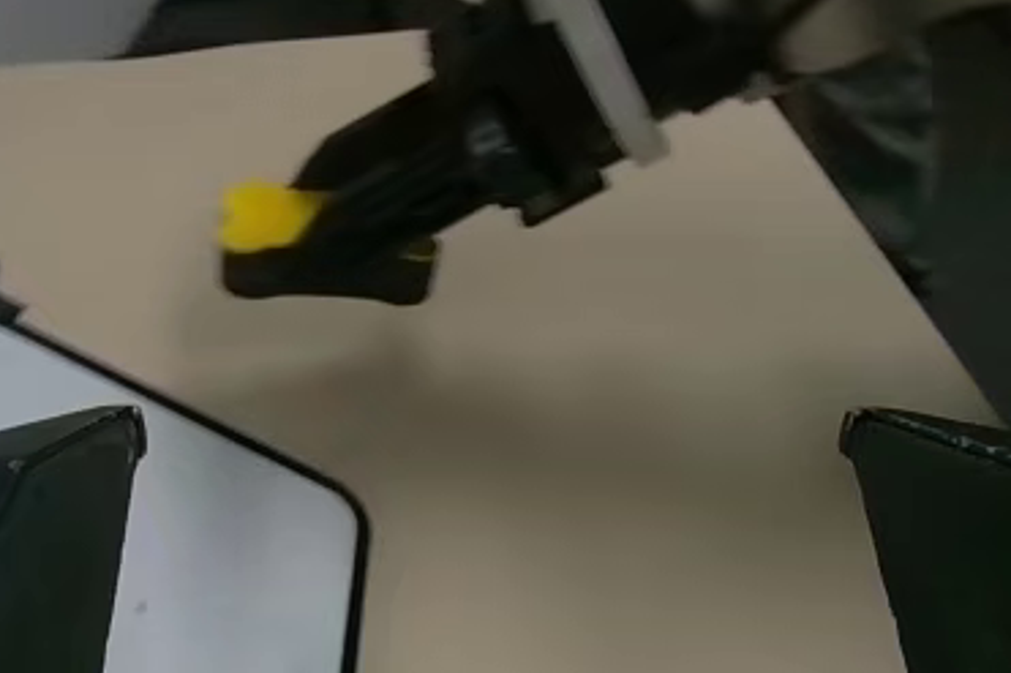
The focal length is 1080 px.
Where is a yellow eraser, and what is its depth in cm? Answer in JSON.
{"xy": [265, 216], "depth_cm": 31.9}
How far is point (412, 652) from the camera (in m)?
0.266
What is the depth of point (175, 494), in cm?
26.0
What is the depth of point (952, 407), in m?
0.327
